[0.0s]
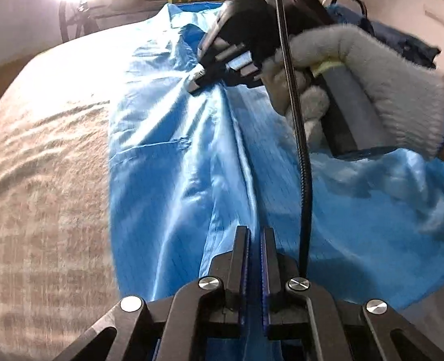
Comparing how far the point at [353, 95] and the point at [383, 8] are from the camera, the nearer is the point at [353, 95].
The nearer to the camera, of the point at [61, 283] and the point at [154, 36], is the point at [61, 283].
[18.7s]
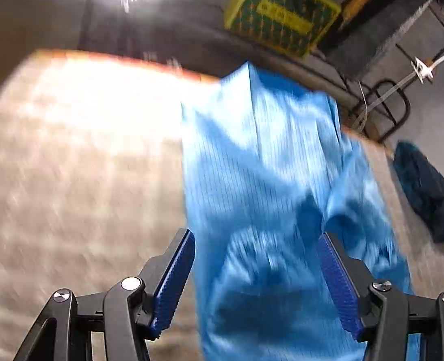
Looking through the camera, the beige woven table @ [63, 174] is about 22.1 cm away.
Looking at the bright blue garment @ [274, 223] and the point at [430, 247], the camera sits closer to the bright blue garment @ [274, 223].
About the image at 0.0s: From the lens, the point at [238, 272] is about 9.5 cm away.
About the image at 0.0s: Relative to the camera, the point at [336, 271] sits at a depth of 17.5 cm.
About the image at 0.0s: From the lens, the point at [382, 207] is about 21.2 cm away.
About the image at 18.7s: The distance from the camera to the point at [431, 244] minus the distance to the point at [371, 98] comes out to -82.2 cm.
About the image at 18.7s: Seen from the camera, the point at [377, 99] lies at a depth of 120.3 cm.
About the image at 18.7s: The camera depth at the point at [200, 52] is 100.4 cm.
